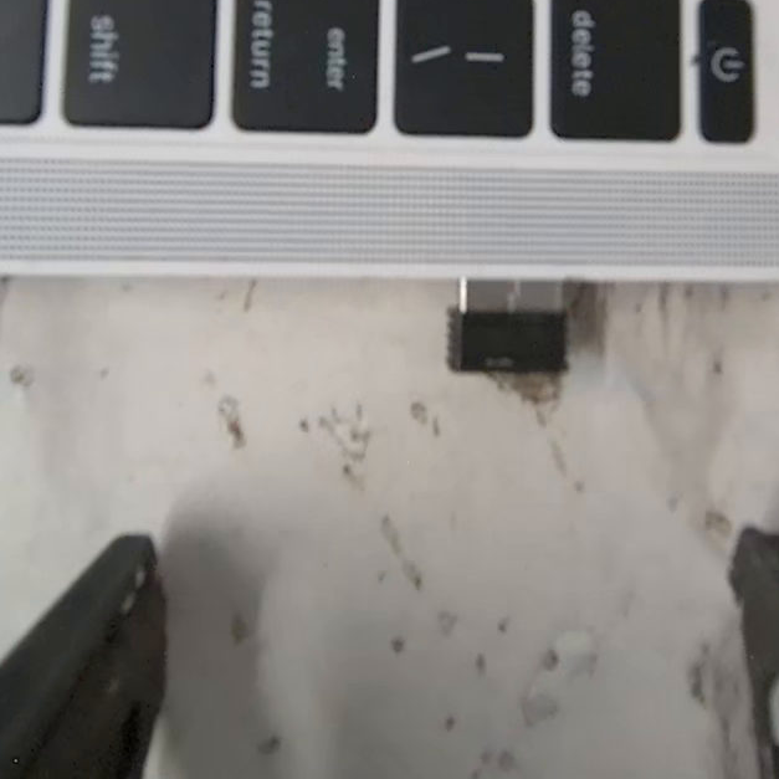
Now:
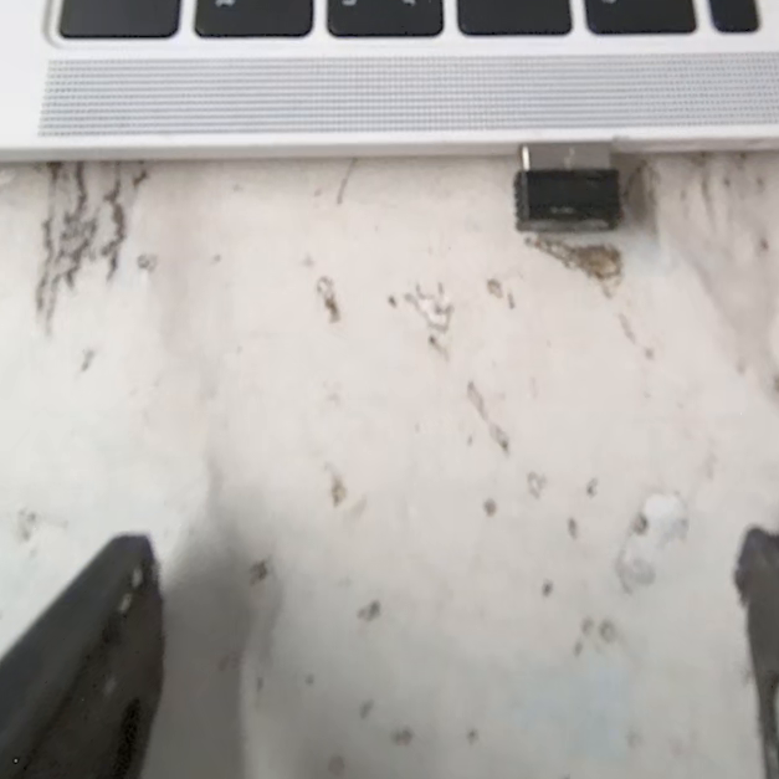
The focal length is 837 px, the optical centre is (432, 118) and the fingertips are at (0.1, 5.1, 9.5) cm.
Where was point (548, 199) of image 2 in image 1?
[484, 349]
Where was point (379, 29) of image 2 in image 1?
[297, 121]
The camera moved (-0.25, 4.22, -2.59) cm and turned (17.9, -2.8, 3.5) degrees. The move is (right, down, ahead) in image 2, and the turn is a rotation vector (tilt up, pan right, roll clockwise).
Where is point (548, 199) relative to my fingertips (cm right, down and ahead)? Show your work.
Same point in image 1: (484, 349)
Lens distortion: small
With the camera's turn undone = (484, 349) rotated by (-17.9, 2.8, -3.5) degrees = (562, 665)
Disparity in y = 665 - 199 = 466 px
Pixels from centre = 665 - 118 = 547 px
Depth = (focal length · move down - pixels from centre · move ahead) / disparity = (837 · 4.22 - 547 · (-2.59)) / 466 = (3532.14 - (-1416.73)) / 466 = 4948.87 / 466 = 10.6 cm
Right of the camera = (x - centre x) · depth / focal length = (548 - 432) · 10.6 / 837 = 1.5 cm
Down from the camera = (y - centre y) · depth / focal length = (199 - 118) · 10.6 / 837 = 1.0 cm
Offset = (right, down, depth) - fingertips = (1.5, 1.0, 10.6) - (0.1, 5.1, 9.5) = (1.4, -4.1, 1.1) cm
Would closing now pinch that exact spot? no
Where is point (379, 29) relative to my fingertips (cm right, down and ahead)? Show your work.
Same point in image 1: (297, 121)
Lens distortion: small
With the camera's turn undone = (297, 121) rotated by (-17.9, 2.8, -3.5) degrees = (342, 398)
Disparity in y = 398 - 29 = 369 px
Pixels from centre = 398 - 118 = 280 px
Depth = (focal length · move down - pixels from centre · move ahead) / disparity = (837 · 4.22 - 280 · (-2.59)) / 369 = (3532.14 - (-725.2)) / 369 = 4257.34 / 369 = 11.5 cm
Right of the camera = (x - centre x) · depth / focal length = (379 - 432) · 11.5 / 837 = -0.7 cm
Down from the camera = (y - centre y) · depth / focal length = (29 - 118) · 11.5 / 837 = -1.2 cm
Offset = (right, down, depth) - fingertips = (-0.7, -1.2, 11.5) - (0.1, 5.1, 9.5) = (-0.8, -6.3, 2.0) cm
Would closing now pinch that exact spot? no
